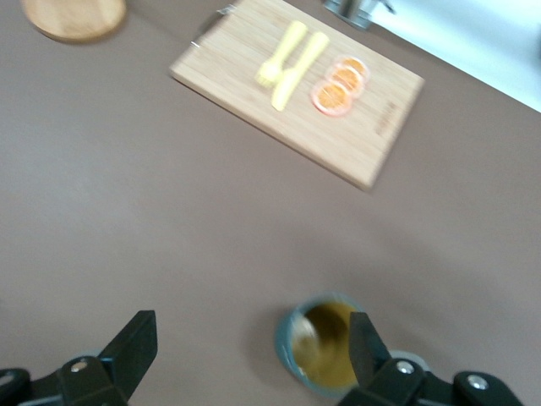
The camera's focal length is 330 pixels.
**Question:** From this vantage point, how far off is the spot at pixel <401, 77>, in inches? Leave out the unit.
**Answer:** 20.9

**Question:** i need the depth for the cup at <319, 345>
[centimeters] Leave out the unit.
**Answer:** 36.6

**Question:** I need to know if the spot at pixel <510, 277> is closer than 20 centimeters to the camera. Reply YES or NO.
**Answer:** NO

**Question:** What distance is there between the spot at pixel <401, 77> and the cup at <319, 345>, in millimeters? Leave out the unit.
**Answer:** 432

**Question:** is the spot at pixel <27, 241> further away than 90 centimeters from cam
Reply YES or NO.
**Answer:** NO

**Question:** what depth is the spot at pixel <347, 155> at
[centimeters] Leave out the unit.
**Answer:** 46.2

